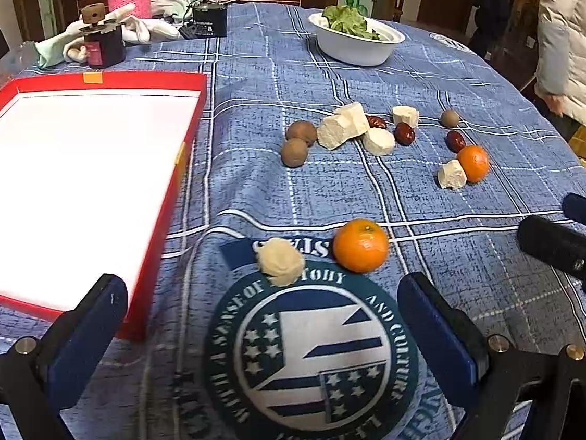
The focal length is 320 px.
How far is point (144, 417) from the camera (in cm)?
10.8
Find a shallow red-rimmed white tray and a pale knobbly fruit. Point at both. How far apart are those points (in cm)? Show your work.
Shallow red-rimmed white tray: at (56, 186), depth ≈ 21.6 cm
Pale knobbly fruit: at (282, 261), depth ≈ 17.5 cm
Gap across the image ≈ 17.8 cm
Depth gap = 21.6 - 17.5 = 4.1 cm
Total distance = sqrt(gap across the image^2 + depth gap^2) = sqrt(17.8^2 + 4.1^2) = 18.3 cm
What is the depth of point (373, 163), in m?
0.27
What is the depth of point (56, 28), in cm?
127.9
